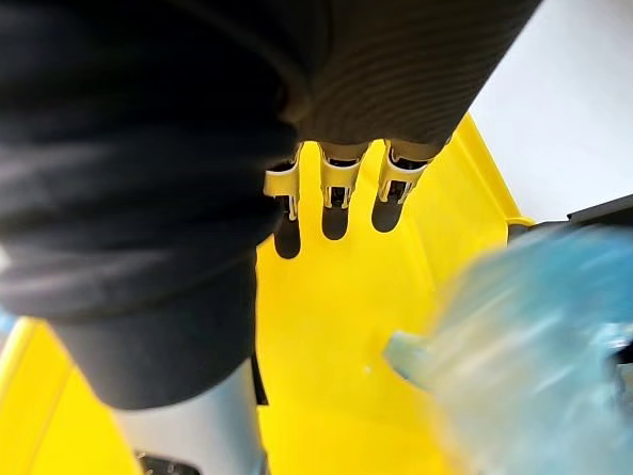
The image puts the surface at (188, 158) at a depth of 5 centimeters.
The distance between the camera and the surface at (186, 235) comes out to 5 centimeters.
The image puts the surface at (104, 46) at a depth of 4 centimeters.
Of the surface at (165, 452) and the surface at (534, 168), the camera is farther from the surface at (534, 168).
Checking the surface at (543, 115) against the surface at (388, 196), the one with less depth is the surface at (388, 196).
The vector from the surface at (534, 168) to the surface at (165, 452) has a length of 47 centimeters.
